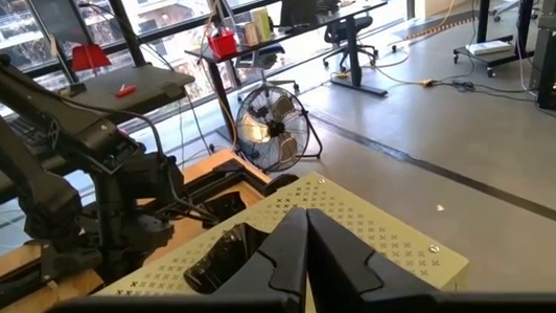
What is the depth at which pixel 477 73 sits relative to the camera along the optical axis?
10.474ft

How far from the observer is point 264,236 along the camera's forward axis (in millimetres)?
344

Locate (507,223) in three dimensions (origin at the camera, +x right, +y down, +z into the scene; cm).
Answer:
(111.9, 32.7, 163.1)

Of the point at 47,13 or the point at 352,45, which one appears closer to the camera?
the point at 47,13

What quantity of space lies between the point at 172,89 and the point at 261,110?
1340mm

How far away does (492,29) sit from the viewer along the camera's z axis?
12.759 ft

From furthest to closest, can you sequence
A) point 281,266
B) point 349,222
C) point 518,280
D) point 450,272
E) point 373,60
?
point 373,60
point 518,280
point 349,222
point 450,272
point 281,266

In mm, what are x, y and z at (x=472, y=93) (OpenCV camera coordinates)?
(1664, -534, 2882)

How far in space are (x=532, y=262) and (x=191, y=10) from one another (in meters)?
3.464

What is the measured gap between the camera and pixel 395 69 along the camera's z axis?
3702 millimetres

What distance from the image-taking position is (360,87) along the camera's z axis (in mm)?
3433

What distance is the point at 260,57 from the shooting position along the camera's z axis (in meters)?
3.297

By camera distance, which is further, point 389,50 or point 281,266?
point 389,50

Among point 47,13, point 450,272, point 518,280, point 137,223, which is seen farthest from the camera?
point 518,280

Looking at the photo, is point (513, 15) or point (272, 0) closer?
point (272, 0)

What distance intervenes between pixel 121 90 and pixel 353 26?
285.1 cm

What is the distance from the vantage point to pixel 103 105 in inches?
42.17

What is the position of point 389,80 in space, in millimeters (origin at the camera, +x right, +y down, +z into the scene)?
(1155, -790, 3521)

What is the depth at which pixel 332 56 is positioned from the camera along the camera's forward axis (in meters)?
4.163

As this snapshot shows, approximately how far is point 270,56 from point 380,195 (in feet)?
6.305

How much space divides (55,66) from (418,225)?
3424mm

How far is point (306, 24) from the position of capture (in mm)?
2719

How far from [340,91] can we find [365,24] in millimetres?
841
